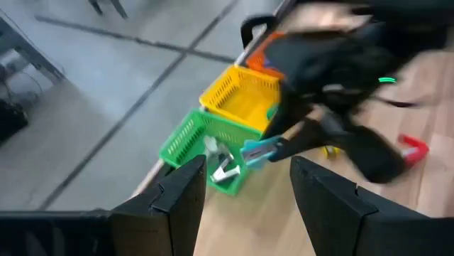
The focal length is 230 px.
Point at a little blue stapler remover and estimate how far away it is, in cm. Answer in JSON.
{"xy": [257, 151], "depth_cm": 26.7}
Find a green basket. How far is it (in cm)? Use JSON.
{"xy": [202, 124], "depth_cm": 44.7}
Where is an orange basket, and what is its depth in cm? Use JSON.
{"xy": [256, 60], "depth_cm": 48.5}
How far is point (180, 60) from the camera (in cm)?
212.0
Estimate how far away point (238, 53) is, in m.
1.97
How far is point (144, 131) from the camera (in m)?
1.72
